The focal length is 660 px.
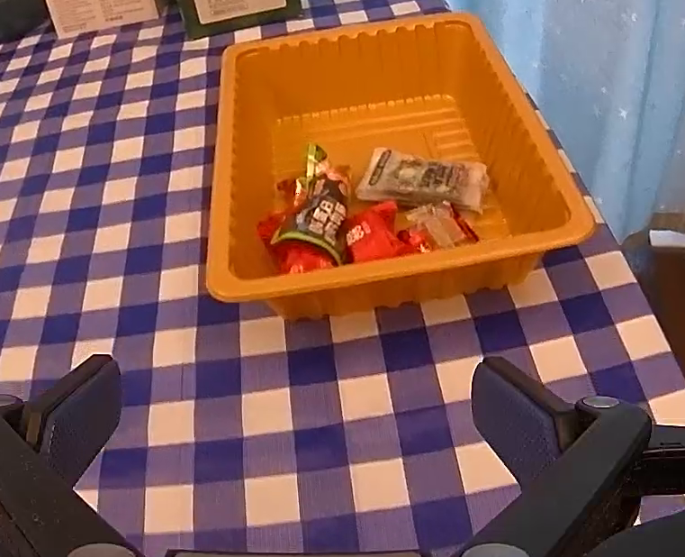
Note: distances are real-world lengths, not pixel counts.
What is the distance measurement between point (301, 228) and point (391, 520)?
184mm

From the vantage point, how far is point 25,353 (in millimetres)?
418

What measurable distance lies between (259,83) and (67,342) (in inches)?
10.30

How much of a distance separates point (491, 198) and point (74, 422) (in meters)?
0.404

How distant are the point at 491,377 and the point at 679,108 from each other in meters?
1.161

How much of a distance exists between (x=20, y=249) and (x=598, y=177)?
39.15 inches

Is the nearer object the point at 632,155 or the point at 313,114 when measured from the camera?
the point at 313,114

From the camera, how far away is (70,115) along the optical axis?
601 mm

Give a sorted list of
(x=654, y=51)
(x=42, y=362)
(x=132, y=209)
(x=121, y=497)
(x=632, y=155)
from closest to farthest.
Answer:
(x=121, y=497)
(x=42, y=362)
(x=132, y=209)
(x=654, y=51)
(x=632, y=155)

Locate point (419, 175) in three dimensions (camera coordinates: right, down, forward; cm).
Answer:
(5.3, -7.1, 46.1)

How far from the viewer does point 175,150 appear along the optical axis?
0.549 m

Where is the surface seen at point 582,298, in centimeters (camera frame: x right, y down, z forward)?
(15.0, 1.5, 40.3)

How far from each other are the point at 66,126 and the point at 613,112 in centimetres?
86.2

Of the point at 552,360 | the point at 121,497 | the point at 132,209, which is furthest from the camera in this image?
the point at 132,209

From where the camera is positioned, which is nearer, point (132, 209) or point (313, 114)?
point (132, 209)

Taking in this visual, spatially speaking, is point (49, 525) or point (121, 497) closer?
point (49, 525)

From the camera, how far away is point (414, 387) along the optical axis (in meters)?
0.377

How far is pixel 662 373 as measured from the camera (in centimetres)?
35.9

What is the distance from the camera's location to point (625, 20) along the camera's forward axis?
0.918 meters

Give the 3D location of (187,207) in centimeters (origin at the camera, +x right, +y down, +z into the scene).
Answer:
(-11.7, -5.3, 50.1)

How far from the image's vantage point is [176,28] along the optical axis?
27.72 inches

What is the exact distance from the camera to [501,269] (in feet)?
1.289

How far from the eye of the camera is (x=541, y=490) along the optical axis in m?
0.073
